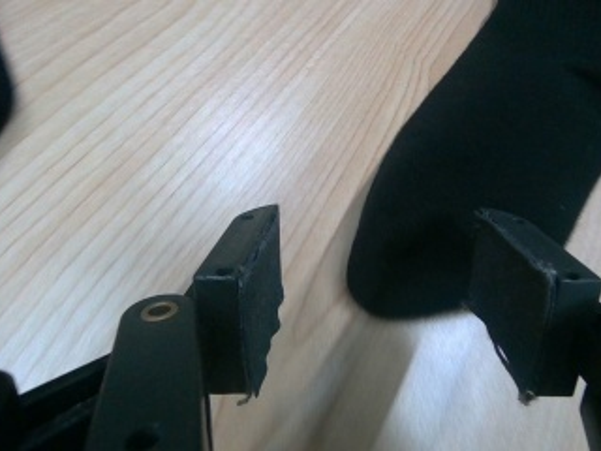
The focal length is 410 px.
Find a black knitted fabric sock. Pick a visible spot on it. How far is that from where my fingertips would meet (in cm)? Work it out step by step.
Where the fingertips would meet: pixel (374, 253), depth ≈ 11.4 cm
Black knitted fabric sock: pixel (509, 138), depth ≈ 16.3 cm
Ahead = object depth − fingertip depth = 16.3 − 11.4 = 4.9 cm
Right of the fingertips ≈ 5.9 cm
Down from the fingertips ≈ -4.3 cm
Distance = √(ahead² + right² + down²) = √(4.9² + 5.9² + (-4.3)²) = 8.8 cm
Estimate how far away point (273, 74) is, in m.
0.163
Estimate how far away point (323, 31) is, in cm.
17.9
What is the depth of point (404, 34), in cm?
18.8
